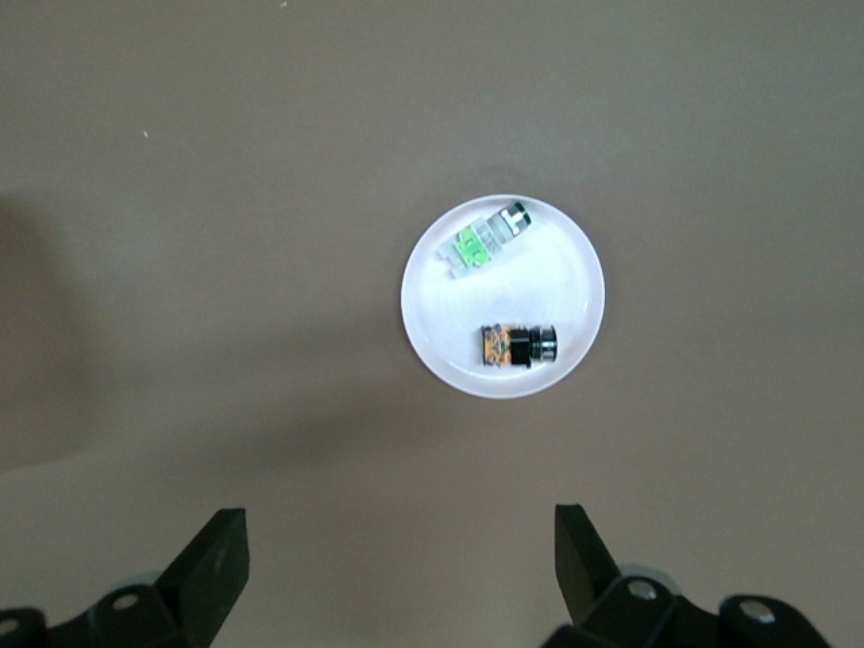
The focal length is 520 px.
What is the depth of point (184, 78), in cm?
45.7
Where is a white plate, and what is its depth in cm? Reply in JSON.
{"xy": [544, 282], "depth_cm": 48.5}
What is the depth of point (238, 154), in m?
0.468
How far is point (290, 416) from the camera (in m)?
0.507
